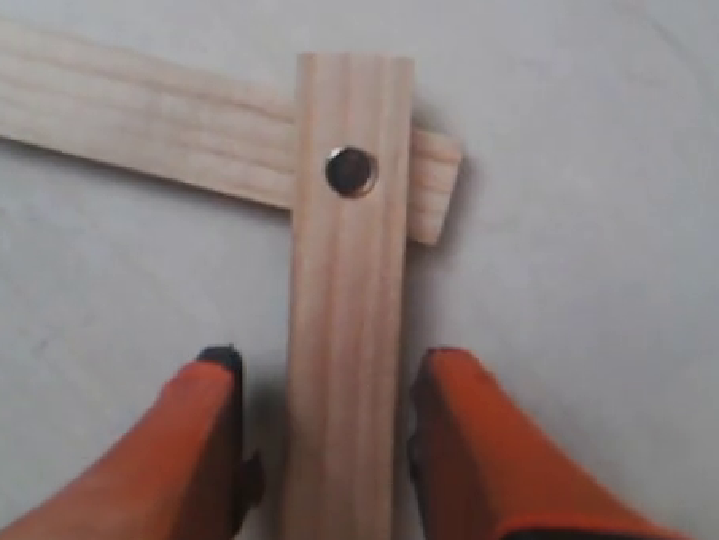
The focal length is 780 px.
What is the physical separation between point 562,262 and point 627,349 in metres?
0.019

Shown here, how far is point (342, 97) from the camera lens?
0.117 m

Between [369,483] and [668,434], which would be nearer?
[369,483]

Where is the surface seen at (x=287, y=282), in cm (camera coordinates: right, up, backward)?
(-1.2, -0.2, -13.2)

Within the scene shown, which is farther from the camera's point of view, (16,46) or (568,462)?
(16,46)

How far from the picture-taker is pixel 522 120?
0.133 metres

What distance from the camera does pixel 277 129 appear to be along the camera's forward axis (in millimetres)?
123

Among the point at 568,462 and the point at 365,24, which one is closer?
the point at 568,462

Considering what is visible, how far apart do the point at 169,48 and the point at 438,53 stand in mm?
45

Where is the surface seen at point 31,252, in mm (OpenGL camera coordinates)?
(-54, 3, -129)

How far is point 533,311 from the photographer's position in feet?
0.447

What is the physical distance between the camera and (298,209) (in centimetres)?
11.7

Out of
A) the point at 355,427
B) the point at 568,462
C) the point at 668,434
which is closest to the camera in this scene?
the point at 568,462

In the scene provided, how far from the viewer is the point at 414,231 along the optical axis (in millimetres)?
125

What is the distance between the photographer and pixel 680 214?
0.447 ft

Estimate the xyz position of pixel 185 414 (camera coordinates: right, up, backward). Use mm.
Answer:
(-20, -17, -94)

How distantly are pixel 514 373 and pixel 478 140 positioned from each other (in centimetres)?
4.0

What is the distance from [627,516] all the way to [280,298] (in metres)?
0.069

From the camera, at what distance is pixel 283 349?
0.134m

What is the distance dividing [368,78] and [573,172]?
41 mm

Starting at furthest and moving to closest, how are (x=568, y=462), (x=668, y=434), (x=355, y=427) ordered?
(x=668, y=434) → (x=355, y=427) → (x=568, y=462)

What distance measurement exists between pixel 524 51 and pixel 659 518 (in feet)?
0.272

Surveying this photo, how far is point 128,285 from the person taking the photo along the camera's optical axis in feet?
0.429
